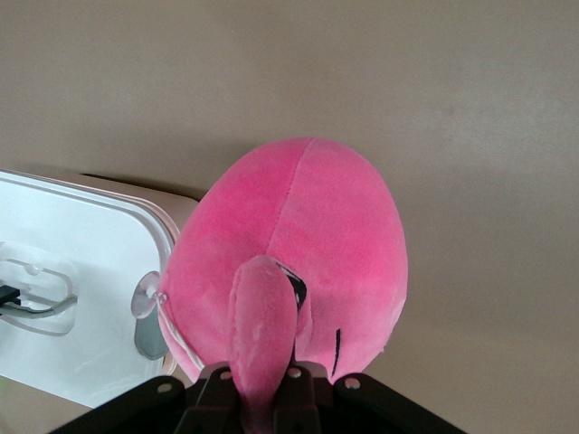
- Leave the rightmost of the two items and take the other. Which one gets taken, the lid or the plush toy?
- the lid
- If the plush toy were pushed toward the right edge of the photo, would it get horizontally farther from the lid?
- yes
